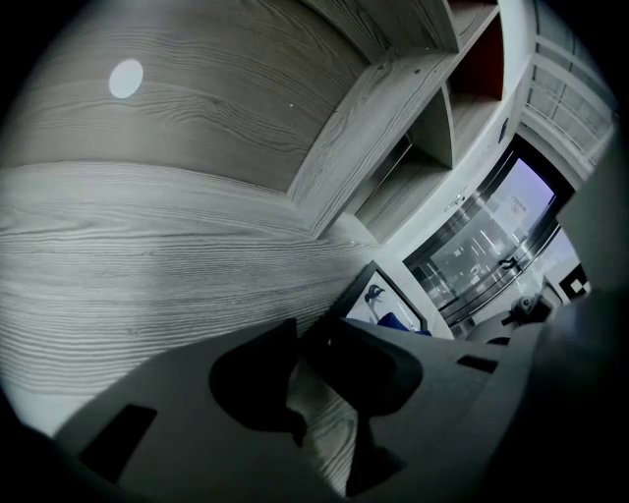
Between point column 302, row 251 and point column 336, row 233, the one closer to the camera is point column 302, row 251.
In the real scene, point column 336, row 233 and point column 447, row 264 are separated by 2.03 m, point to point.
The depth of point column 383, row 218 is 0.39 m.
